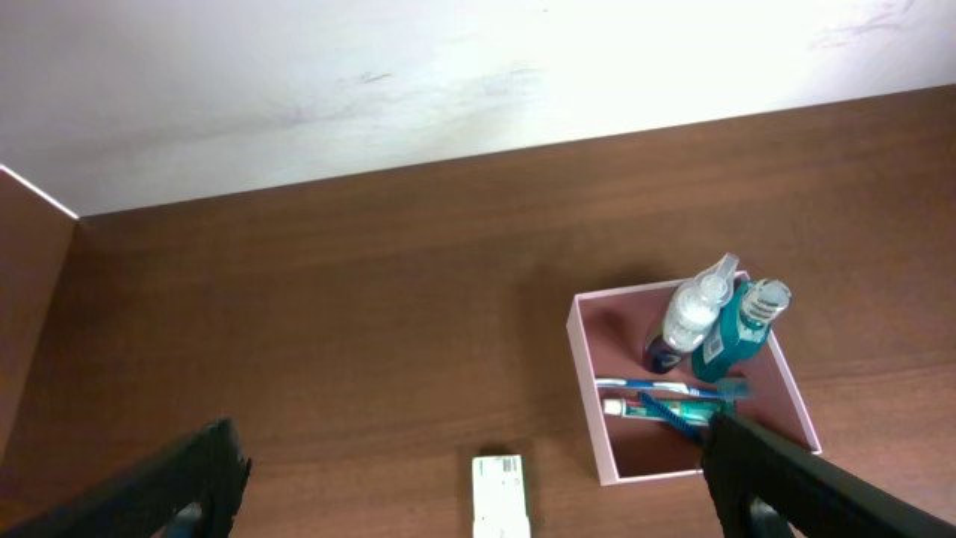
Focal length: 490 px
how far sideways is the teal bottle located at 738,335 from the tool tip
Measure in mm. right: 245 mm
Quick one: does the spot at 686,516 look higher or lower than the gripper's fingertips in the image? lower
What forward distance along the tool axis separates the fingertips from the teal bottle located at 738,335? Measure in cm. 31.4 cm
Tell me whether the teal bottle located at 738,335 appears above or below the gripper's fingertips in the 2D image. above
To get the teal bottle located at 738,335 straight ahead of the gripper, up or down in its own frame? down
